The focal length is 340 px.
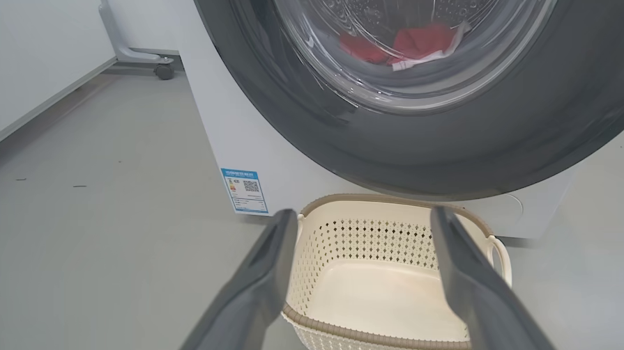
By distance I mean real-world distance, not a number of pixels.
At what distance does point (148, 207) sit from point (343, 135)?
0.495 m

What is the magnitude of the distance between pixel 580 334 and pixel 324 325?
1.331 ft

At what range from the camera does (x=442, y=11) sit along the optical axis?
43.0cm

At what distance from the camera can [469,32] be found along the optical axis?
410 mm

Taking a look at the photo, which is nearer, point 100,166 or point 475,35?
point 475,35

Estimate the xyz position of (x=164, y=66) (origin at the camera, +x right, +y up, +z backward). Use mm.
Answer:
(-479, 359, -1200)

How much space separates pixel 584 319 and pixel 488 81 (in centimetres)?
41.3

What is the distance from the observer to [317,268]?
0.556 m

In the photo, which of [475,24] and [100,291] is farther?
[100,291]

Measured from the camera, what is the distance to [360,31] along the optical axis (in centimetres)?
46.0

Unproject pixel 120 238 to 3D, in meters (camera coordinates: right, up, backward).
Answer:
(-0.353, -0.119, -0.680)

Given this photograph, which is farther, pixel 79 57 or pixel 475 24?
pixel 79 57

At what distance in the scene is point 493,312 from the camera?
2.51 inches

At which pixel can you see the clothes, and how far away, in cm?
(401,46), 45.5 cm

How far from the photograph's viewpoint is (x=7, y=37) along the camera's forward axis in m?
0.857

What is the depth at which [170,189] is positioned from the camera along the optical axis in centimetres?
78.1

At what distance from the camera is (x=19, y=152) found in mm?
925

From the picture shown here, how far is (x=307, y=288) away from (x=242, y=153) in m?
0.237
